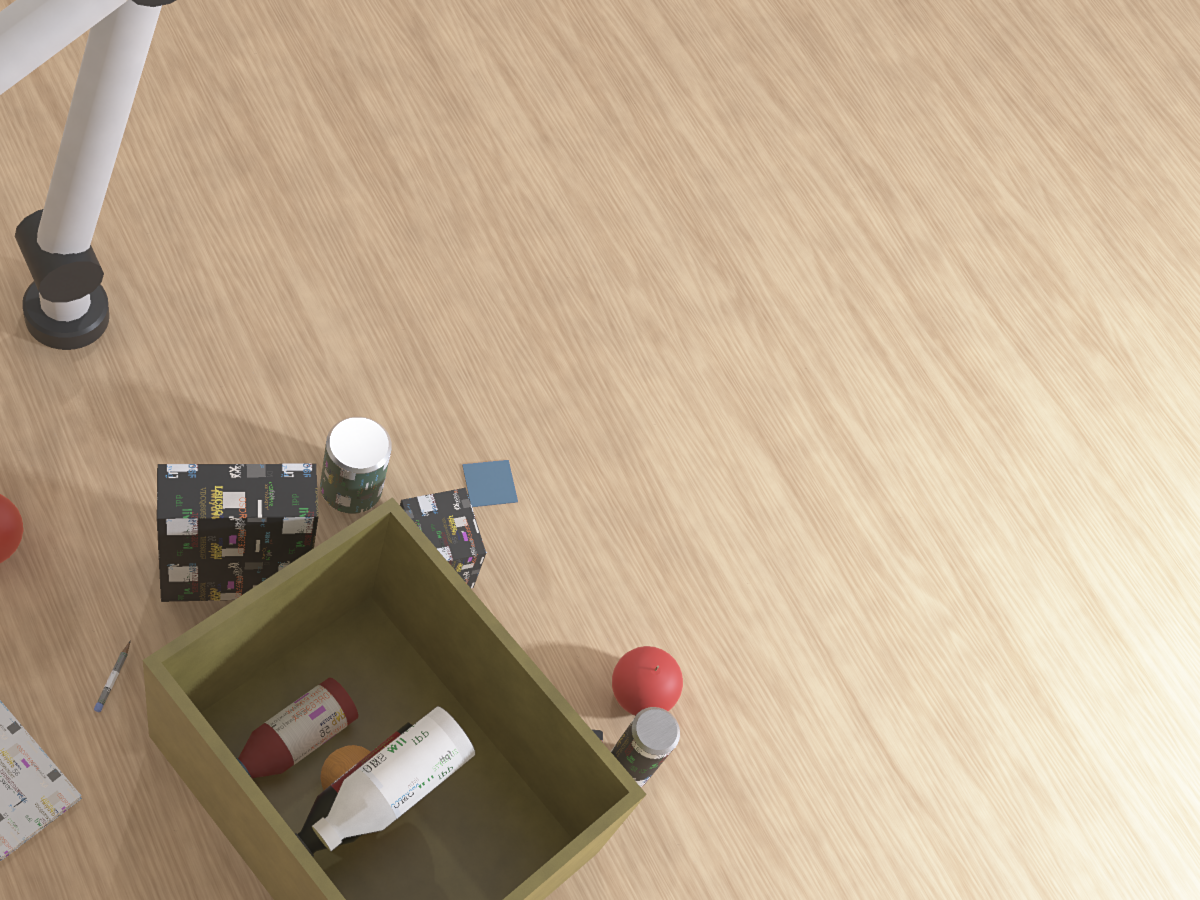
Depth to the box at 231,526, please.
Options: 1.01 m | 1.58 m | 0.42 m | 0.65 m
1.58 m
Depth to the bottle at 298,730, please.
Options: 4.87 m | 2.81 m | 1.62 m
1.62 m
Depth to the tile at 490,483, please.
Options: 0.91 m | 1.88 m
1.88 m
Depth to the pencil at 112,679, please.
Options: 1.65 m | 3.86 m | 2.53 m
1.65 m
